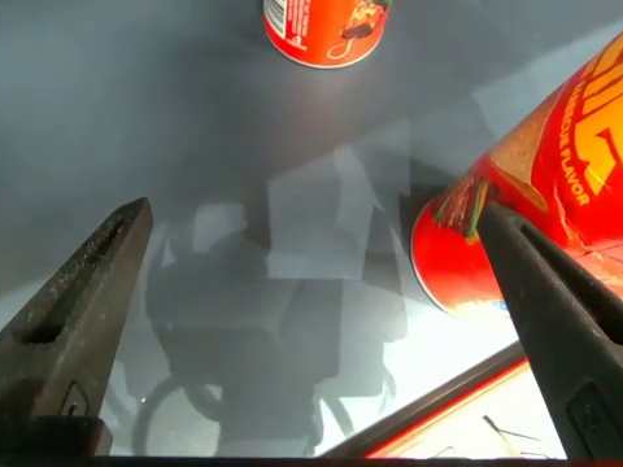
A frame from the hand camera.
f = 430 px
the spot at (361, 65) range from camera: 0.231 meters.
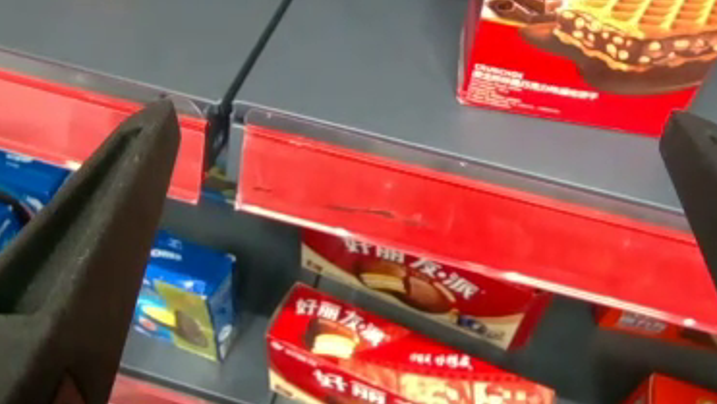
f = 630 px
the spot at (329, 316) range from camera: 0.560 meters.
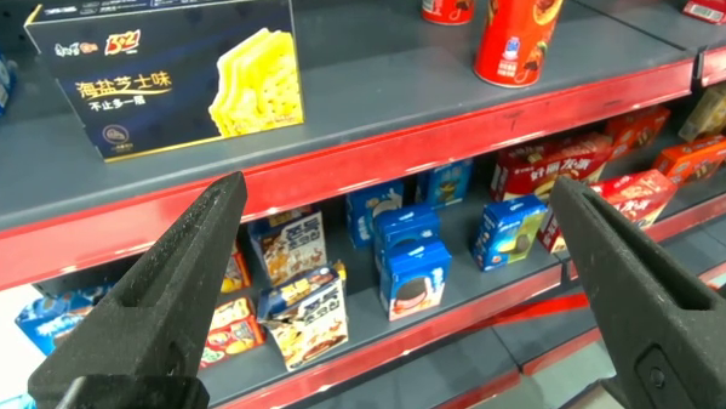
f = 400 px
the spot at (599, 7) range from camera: 0.560 meters.
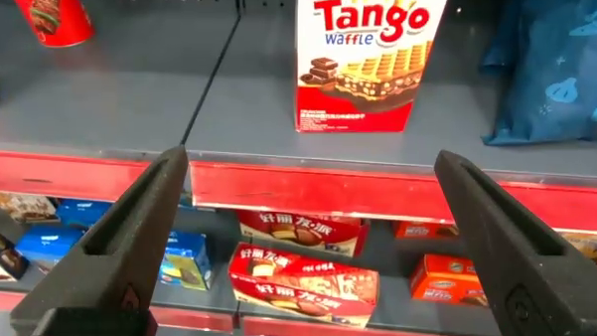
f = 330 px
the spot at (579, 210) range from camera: 0.276 meters.
